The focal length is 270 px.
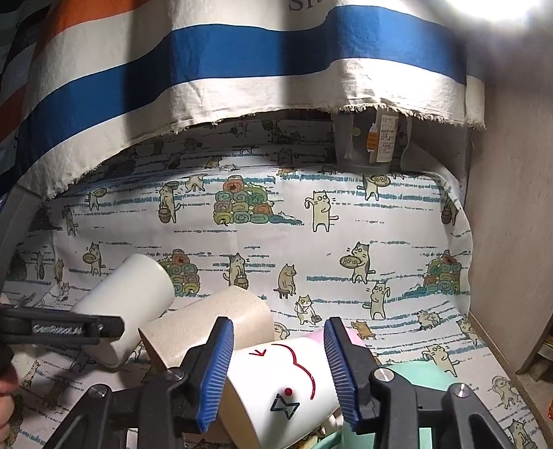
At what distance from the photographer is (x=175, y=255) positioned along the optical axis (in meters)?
0.35

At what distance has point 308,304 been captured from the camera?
328 millimetres

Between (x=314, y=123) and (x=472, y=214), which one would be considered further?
(x=314, y=123)

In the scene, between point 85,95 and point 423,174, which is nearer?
point 85,95

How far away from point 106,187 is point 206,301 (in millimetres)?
261

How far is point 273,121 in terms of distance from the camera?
44.7 cm

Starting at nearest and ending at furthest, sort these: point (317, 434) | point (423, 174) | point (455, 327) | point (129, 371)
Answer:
point (317, 434) → point (129, 371) → point (455, 327) → point (423, 174)

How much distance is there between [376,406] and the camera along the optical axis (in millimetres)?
60

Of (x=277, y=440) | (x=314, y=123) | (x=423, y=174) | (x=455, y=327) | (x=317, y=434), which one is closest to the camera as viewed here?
(x=277, y=440)

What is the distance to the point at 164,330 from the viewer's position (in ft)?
0.59

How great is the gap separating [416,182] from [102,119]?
0.40 m

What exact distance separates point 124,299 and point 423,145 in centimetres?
45.9

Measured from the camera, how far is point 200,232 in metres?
0.34

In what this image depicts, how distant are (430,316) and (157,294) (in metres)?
0.34

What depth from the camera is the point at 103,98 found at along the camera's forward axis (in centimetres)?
24.0

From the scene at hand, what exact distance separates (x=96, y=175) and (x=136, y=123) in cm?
21.8

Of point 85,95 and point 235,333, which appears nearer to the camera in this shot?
point 235,333

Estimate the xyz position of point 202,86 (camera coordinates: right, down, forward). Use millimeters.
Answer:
(-73, -140, 235)

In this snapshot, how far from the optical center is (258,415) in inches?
4.49

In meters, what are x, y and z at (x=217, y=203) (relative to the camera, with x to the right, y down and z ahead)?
(-0.074, -0.027, 0.331)

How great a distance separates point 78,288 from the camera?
342 mm

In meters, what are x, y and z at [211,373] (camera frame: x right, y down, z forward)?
(-0.020, 0.046, 0.072)

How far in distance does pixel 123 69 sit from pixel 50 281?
0.38 m
